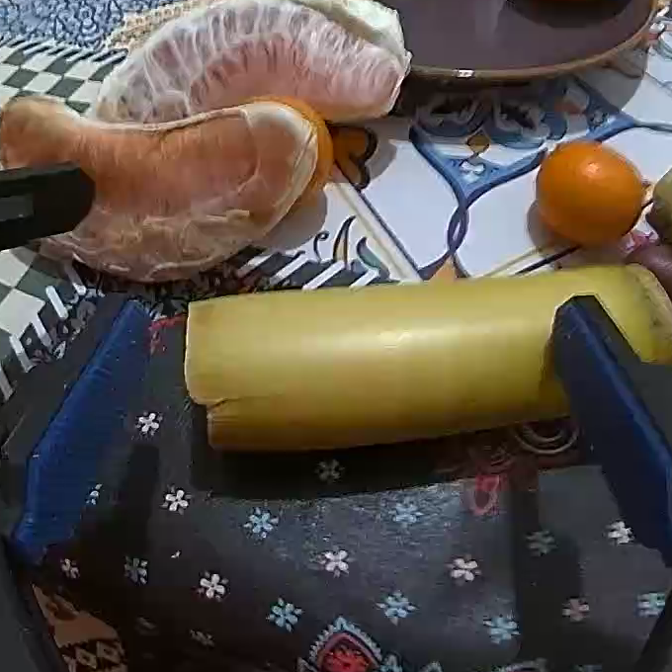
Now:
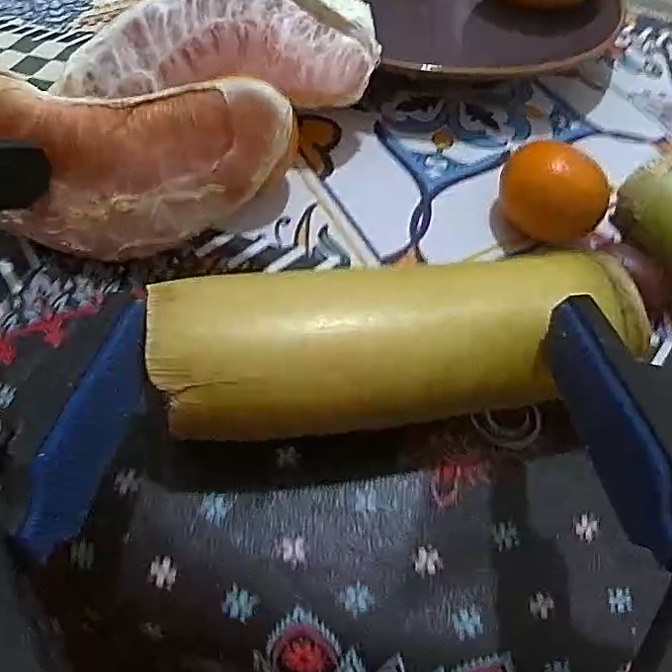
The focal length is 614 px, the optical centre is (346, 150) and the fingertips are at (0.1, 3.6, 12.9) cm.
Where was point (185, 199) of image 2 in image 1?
[213, 222]
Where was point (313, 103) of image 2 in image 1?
[346, 115]
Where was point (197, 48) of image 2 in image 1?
[227, 66]
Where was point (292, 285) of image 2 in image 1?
[325, 302]
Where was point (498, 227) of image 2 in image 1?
[536, 232]
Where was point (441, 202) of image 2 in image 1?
[477, 208]
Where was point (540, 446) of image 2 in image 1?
[578, 454]
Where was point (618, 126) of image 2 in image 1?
[654, 117]
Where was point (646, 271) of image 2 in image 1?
out of view
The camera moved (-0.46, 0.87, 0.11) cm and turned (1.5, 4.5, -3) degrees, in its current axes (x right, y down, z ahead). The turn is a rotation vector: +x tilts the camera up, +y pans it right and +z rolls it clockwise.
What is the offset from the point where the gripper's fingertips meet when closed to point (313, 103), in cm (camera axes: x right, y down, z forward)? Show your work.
Match in image 1: (346, 115)
Lens distortion: small
Corrected for the turn = (346, 115) rotated by (-1.5, -4.5, 3) degrees = (299, 130)
Disparity in y = 130 - 103 = 27 px
Pixels from centre = 130 - 150 = -20 px
Depth = (focal length * move down - pixels from centre * move ahead) / disparity = (614 * 0.87 - (-20) * 0.11) / 27 = (534.18 - (-2.2)) / 27 = 536.38 / 27 = 19.9 cm
Right of the camera = (x - centre x) * depth / focal length = (313 - 346) * 19.9 / 614 = -1.1 cm
Down from the camera = (y - centre y) * depth / focal length = (103 - 150) * 19.9 / 614 = -1.5 cm
Offset = (right, down, depth) - fingertips = (-1.1, -1.5, 19.9) - (0.1, 3.6, 12.9) = (-1.2, -5.1, 7.0) cm
Between the fingers? no
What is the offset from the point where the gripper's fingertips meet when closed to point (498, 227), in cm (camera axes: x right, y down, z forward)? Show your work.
Match in image 1: (536, 232)
Lens distortion: small
Corrected for the turn = (536, 232) rotated by (-1.5, -4.5, 3) degrees = (480, 255)
Disparity in y = 255 - 227 = 28 px
Pixels from centre = 255 - 150 = 105 px
Depth = (focal length * move down - pixels from centre * move ahead) / disparity = (614 * 0.87 - 105 * 0.11) / 28 = (534.18 - 11.55) / 28 = 522.63 / 28 = 18.7 cm
Right of the camera = (x - centre x) * depth / focal length = (498 - 346) * 18.7 / 614 = 4.6 cm
Down from the camera = (y - centre y) * depth / focal length = (227 - 150) * 18.7 / 614 = 2.3 cm
Offset = (right, down, depth) - fingertips = (4.6, 2.3, 18.7) - (0.1, 3.6, 12.9) = (4.5, -1.3, 5.8) cm
Between the fingers? no
